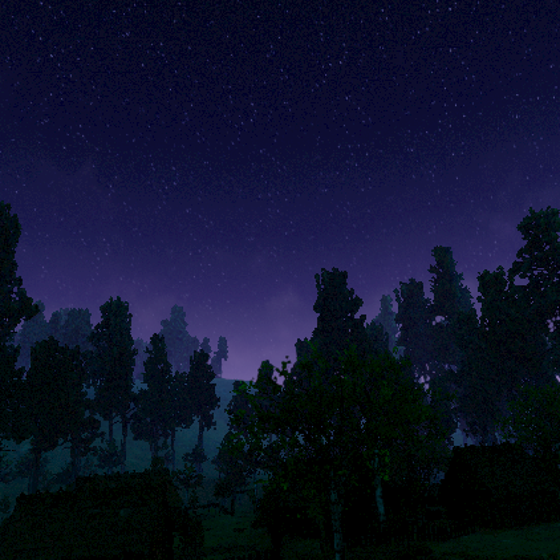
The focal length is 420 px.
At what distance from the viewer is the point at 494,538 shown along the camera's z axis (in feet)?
114

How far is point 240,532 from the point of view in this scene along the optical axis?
158 ft

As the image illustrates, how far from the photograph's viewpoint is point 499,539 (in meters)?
34.0

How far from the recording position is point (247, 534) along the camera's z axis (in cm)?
4722

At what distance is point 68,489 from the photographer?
203 ft

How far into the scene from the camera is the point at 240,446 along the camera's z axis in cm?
1496

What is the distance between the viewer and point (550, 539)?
32.6 meters
